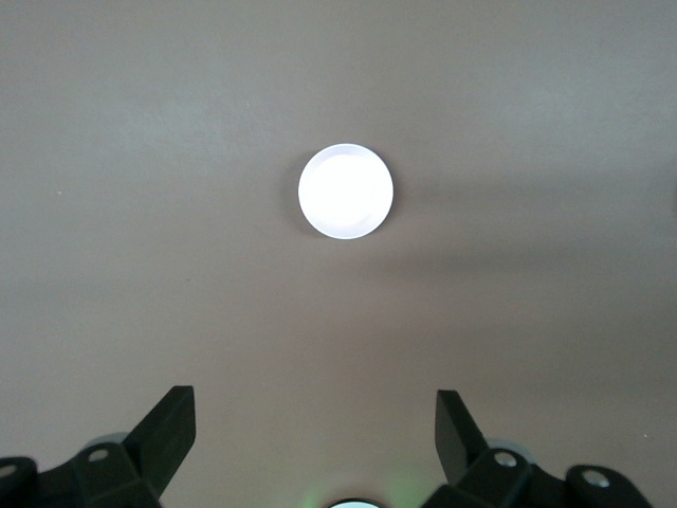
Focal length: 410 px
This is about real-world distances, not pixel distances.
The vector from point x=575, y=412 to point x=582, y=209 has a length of 13 inches.
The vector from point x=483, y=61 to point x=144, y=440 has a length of 22 inches.
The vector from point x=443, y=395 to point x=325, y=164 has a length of 17 inches.
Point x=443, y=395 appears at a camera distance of 6 inches.
